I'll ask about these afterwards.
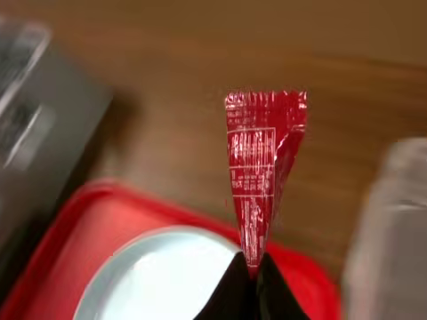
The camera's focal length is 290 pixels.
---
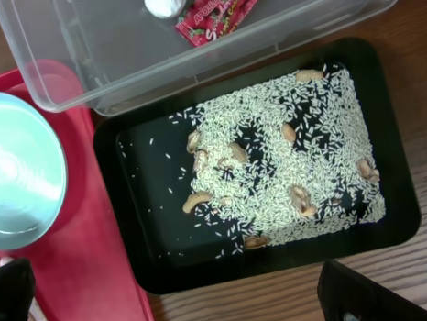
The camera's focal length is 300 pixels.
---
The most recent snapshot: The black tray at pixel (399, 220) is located 26.5 centimeters from the end effector's fingertips.
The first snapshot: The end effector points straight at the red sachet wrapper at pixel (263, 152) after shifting 0.3 centimeters right and 3.7 centimeters up.
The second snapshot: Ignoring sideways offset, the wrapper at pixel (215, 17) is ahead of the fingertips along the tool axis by 25.1 centimeters.
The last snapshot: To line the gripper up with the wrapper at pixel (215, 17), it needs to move 3.7 centimeters right.
